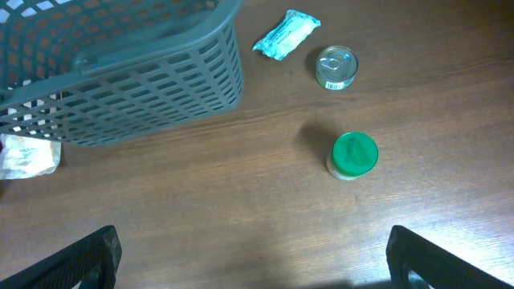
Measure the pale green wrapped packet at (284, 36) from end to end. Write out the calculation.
Real span ≈ 11.5 cm
Opposite edges: (266, 55), (307, 14)
Span in the image = √((307 − 266)² + (55 − 14)²) = 58 px
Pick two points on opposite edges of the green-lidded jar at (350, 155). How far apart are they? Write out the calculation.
Real span ≈ 6.6 cm
Opposite edges: (332, 146), (374, 167)
Span in the image = √((374 − 332)² + (167 − 146)²) = 47 px
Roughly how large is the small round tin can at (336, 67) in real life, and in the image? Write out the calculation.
Real span ≈ 8.1 cm
Opposite edges: (336, 46), (336, 89)
Span in the image = 89 − 46 = 43 px
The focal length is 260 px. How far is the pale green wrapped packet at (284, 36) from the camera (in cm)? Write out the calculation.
Distance from the camera = focal length × real span ÷ span in the image = 260 × 11.5 ÷ 58 = 51.6 cm
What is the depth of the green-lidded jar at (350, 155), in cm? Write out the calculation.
Distance from the camera = focal length × real span ÷ span in the image = 260 × 6.6 ÷ 47 = 36.5 cm
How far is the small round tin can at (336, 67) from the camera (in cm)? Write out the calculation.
Distance from the camera = focal length × real span ÷ span in the image = 260 × 8.1 ÷ 43 = 49.0 cm
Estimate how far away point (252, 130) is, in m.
0.50
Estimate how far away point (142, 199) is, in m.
0.50
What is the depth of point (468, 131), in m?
0.45
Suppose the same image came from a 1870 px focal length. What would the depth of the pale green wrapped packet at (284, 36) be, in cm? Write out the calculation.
Distance from the camera = focal length × real span ÷ span in the image = 1870 × 11.5 ÷ 58 = 370.8 cm
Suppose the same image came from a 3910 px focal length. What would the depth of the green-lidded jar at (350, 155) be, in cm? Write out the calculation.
Distance from the camera = focal length × real span ÷ span in the image = 3910 × 6.6 ÷ 47 = 549.1 cm
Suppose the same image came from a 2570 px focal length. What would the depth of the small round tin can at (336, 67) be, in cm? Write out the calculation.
Distance from the camera = focal length × real span ÷ span in the image = 2570 × 8.1 ÷ 43 = 484.1 cm
